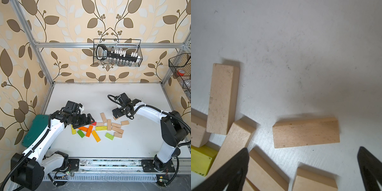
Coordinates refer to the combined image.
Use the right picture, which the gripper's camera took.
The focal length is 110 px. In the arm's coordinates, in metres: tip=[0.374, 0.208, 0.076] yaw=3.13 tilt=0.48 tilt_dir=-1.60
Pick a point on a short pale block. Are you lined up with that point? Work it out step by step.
Short pale block: pixel (305, 132)
Spot straight below the gripper: (300, 133)
Error right in the picture ≈ 0.008 m
Error up in the picture ≈ 0.000 m
Picture right, in the arm's axes = (cos(yaw), sin(yaw)) = (cos(3.13), sin(3.13)) = (-1.000, 0.012)
Picture up, in the arm's axes = (-sin(yaw), cos(yaw)) = (-0.012, -1.000)
Move = error right × picture right + error up × picture up = 0.008 × (-1.000, 0.012) + 0.000 × (-0.012, -1.000) = (-0.008, 0.000) m
New position = tip + move = (0.374, 0.208) + (-0.008, 0.000) = (0.366, 0.208) m
Distance to move = √((-0.008)² + 0.000²) = 0.008 m
Lined up (within 0.02 m)? 0.008 < 0.02, so yes
